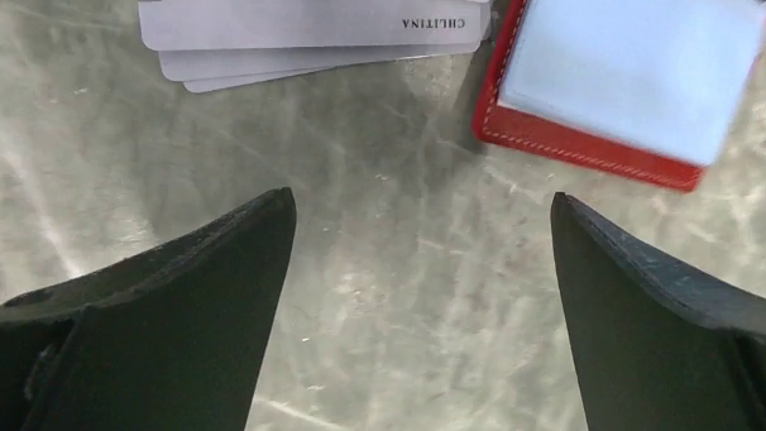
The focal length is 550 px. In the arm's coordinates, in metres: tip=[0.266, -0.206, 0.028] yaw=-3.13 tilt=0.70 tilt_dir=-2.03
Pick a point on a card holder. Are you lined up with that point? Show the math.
Card holder: at (611, 96)
Spot straight below the gripper: (399, 180)
Error right in the image ≈ 0.065 m
Error up in the image ≈ 0.025 m
Image right, in the arm's axes = (cos(yaw), sin(yaw)) = (cos(-3.13), sin(-3.13)) = (-1.000, -0.012)
Image up, in the arm's axes = (-sin(yaw), cos(yaw)) = (0.012, -1.000)
Move = error right · image right + error up · image up = 0.065 · (-1.000, -0.012) + 0.025 · (0.012, -1.000) = (-0.065, -0.026) m
Target = tip + move = (0.266, -0.206) + (-0.065, -0.026) = (0.201, -0.232) m
Distance to move = √((-0.065)² + (-0.026)²) = 0.070 m
Lined up (within 0.02 m)? 0.070 ≥ 0.02, so no
